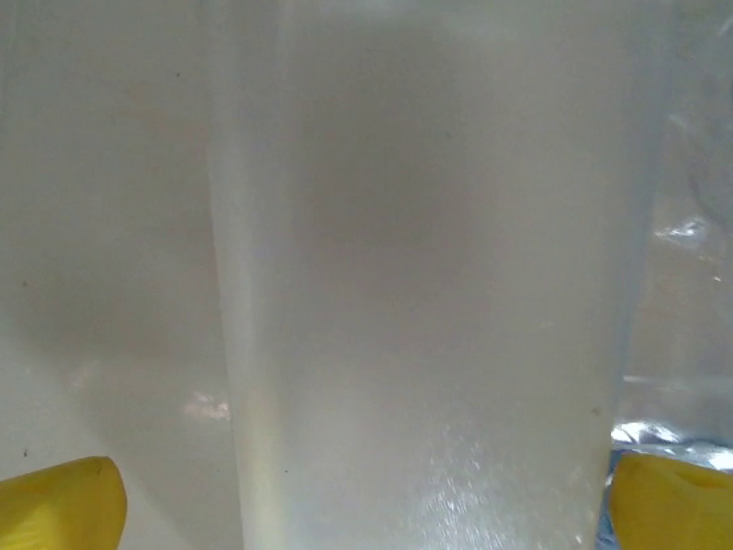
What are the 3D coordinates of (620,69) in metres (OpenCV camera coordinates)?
(0.053, -0.042, 0.109)

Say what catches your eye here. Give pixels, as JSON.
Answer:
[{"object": "clear bottle", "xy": [436, 304]}]

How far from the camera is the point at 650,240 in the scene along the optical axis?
0.121 m

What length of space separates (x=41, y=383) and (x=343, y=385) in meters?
0.068

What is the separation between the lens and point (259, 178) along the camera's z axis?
0.350 feet

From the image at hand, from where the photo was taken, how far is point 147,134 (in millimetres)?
102

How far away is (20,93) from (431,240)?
8.5cm

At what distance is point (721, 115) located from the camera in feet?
0.376

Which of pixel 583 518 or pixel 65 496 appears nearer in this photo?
pixel 65 496

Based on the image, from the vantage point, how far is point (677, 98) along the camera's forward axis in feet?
0.368

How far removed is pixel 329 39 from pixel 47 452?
4.38 inches

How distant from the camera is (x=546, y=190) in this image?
11.3 centimetres

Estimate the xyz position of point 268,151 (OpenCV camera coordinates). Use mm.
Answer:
(-20, -25, 105)

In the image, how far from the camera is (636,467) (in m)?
0.086

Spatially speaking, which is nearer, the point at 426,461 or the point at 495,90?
the point at 495,90

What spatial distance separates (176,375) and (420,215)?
0.065 metres

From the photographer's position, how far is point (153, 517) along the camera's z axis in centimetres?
12.7

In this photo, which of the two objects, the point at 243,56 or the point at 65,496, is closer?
the point at 65,496
